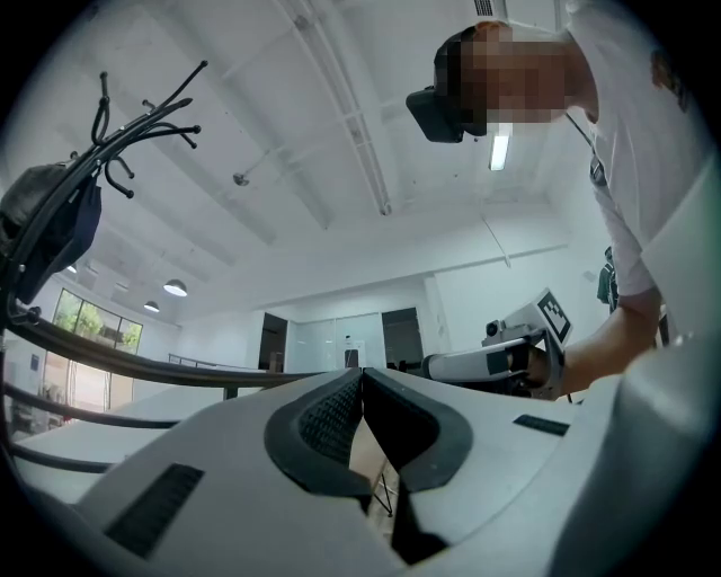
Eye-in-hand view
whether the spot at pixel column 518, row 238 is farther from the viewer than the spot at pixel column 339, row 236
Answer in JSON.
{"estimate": false}
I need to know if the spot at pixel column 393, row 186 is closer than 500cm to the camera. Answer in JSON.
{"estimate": true}
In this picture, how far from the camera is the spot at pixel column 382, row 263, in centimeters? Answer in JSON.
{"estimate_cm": 288}
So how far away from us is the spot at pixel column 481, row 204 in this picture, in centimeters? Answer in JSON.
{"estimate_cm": 270}
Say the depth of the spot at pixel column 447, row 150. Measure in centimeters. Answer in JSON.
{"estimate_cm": 218}
